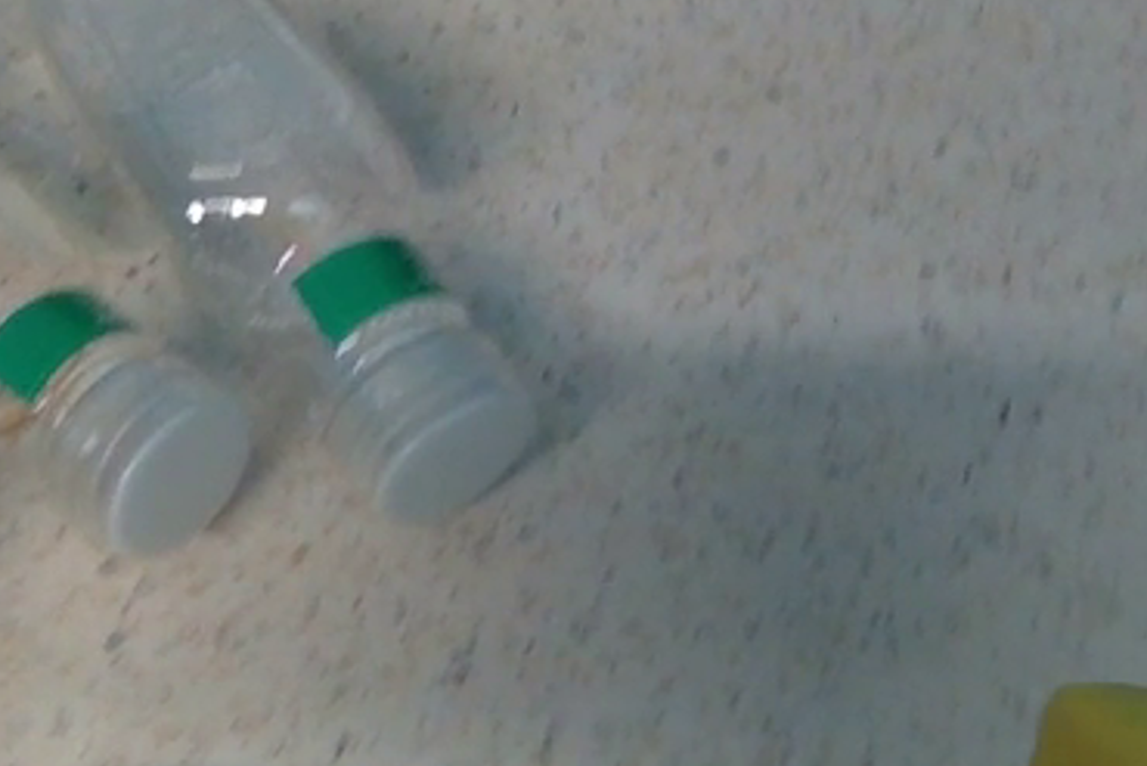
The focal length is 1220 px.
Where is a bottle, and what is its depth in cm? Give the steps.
Pixel: (274, 175)
Endpoints: (191, 278), (398, 147)
Size in pixels = √((398 − 191)² + (278 − 147)²) = 245 px
Actual size ≈ 5.5 cm
Distance from the camera = focal length × actual size ÷ size in pixels = 1220 × 5.5 ÷ 245 = 27.4 cm
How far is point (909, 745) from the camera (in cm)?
22.8
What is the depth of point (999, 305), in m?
0.279
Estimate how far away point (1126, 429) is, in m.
0.258
